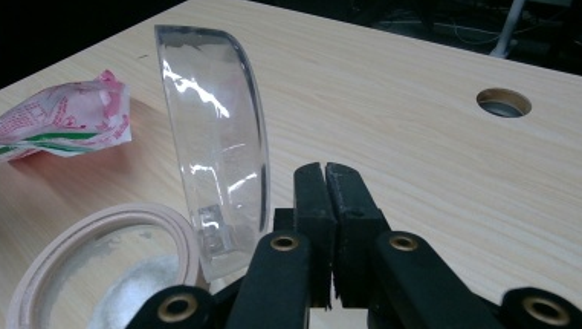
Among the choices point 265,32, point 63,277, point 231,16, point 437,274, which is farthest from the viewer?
point 231,16

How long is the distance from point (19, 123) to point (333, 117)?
292 mm

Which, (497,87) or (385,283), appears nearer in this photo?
(385,283)

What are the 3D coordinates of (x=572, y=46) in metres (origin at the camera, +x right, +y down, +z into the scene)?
(0.709, -0.297, 0.829)

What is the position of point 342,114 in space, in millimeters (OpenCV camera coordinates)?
(54, -52, 344)

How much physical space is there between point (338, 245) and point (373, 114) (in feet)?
0.915

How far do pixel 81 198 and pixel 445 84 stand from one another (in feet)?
1.252

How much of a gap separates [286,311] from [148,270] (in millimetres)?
150

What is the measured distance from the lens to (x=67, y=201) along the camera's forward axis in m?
0.299

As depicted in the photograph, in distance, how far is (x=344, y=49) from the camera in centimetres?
43.5

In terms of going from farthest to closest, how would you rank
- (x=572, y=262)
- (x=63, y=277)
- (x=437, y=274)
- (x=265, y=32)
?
1. (x=265, y=32)
2. (x=572, y=262)
3. (x=63, y=277)
4. (x=437, y=274)

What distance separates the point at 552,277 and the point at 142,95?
43.0 centimetres

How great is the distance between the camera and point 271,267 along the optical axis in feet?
0.208

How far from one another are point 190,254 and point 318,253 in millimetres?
85

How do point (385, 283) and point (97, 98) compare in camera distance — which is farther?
point (97, 98)

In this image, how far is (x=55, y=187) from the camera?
313mm

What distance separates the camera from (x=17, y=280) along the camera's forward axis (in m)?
0.249

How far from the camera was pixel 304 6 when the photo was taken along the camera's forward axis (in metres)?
1.547

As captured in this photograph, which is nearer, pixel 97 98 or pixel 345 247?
pixel 345 247

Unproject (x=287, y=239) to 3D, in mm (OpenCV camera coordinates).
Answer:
(-1, 16, 72)

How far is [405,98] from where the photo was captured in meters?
0.351

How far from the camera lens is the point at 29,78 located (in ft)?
1.533

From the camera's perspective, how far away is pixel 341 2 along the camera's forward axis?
1.550m
